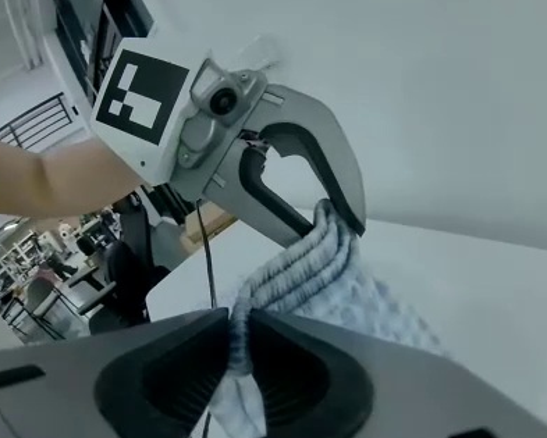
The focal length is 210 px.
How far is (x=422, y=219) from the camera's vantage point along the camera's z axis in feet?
1.680

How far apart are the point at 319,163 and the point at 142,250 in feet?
4.239

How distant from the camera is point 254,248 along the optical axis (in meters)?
0.668

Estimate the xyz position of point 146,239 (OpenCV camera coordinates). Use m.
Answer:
(-0.725, 0.128, 1.078)

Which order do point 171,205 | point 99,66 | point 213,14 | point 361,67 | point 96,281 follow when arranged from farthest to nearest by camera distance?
point 171,205, point 99,66, point 96,281, point 213,14, point 361,67

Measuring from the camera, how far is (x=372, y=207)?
1.968 ft

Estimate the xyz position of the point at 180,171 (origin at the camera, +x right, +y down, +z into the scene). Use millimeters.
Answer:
(-68, -35, 143)

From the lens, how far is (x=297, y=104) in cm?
12.5

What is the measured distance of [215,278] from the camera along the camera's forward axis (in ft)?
1.975

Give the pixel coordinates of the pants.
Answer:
(363, 298)

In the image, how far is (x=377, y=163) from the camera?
512mm

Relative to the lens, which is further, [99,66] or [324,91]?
[99,66]

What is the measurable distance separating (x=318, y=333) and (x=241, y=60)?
0.717m

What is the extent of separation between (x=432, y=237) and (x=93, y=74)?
354.7 centimetres

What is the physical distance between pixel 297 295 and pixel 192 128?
0.129m

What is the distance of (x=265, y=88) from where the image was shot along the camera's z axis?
0.410ft

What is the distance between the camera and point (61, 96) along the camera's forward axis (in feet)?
8.683

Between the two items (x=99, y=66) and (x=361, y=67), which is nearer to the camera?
(x=361, y=67)
